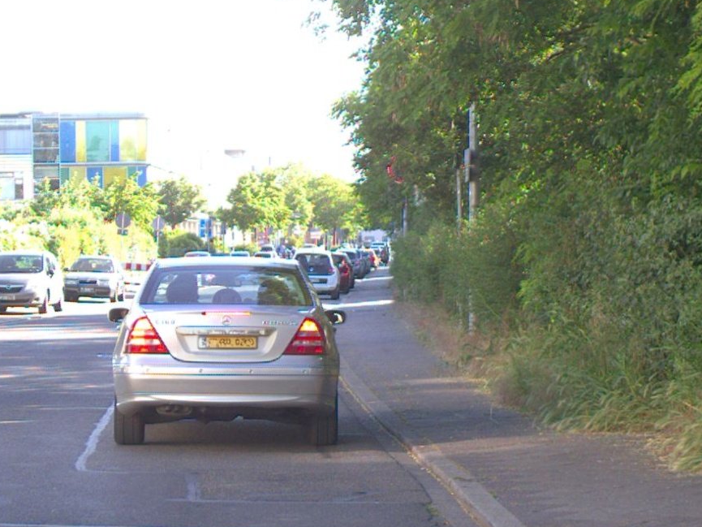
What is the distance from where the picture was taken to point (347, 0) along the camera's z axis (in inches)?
1188

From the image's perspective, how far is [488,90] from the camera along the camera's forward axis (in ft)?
103

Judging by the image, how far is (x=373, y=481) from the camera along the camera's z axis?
58.6 feet

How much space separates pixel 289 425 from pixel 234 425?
412 millimetres

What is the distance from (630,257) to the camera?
23.4m

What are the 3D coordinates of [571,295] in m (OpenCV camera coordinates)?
(2.03, 0.29, 25.76)

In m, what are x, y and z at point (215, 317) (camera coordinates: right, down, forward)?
(-0.97, 0.39, 19.77)

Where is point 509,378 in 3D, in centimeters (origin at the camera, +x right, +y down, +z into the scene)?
(169, 123, 2998)

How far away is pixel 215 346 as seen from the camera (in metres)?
19.5

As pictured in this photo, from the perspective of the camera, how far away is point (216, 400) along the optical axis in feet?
64.6

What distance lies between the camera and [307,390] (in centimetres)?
1975

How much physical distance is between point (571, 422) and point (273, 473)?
3766 millimetres

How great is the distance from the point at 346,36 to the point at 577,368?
20.8 feet

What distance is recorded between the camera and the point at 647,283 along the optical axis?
73.8ft

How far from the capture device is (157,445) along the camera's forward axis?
20.6m
